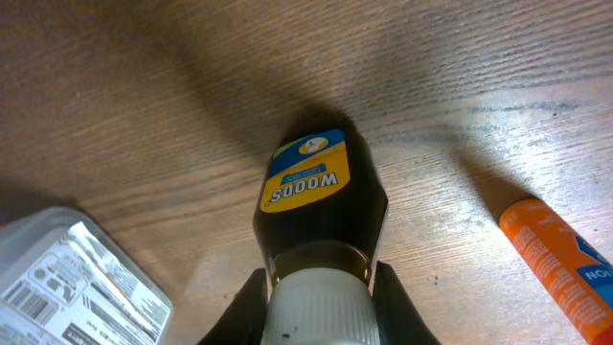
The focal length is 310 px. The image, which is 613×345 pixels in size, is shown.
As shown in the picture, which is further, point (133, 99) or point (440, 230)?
point (440, 230)

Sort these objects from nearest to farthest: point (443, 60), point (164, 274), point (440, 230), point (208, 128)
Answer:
point (443, 60)
point (208, 128)
point (440, 230)
point (164, 274)

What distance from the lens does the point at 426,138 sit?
16.0 cm

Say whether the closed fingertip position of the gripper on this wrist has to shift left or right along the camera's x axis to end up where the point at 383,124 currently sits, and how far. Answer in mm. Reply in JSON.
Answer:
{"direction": "right", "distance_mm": 41}

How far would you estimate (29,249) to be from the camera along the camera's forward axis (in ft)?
0.511

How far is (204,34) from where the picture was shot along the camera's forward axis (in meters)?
0.139

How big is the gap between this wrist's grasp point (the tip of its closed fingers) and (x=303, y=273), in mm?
16

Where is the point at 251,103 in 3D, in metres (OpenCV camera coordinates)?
(-0.026, -0.034, 0.155)

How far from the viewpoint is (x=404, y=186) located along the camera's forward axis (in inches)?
6.90

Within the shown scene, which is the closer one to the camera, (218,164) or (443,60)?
(443,60)

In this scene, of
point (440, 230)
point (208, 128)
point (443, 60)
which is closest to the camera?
point (443, 60)

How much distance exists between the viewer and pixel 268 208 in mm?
113

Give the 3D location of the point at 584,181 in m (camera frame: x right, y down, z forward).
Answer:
(0.155, 0.006, 0.169)

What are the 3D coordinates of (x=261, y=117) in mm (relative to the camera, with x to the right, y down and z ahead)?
(-22, -27, 158)

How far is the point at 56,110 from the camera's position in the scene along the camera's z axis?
0.161 meters

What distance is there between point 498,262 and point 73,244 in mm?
259

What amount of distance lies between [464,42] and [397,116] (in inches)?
1.67

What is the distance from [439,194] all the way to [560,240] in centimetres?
5.9

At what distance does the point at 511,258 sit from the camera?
0.654 ft

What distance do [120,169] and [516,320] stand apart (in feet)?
0.962

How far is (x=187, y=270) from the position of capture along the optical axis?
217 mm

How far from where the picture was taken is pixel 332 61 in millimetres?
143

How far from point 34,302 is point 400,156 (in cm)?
19.3

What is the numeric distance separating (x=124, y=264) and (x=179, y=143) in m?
0.096

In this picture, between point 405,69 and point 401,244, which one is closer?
point 405,69

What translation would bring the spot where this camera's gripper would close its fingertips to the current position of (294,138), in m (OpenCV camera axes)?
(-0.005, -0.052, 0.068)

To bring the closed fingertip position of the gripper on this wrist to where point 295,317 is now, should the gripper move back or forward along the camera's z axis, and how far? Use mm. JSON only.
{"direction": "back", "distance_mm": 24}
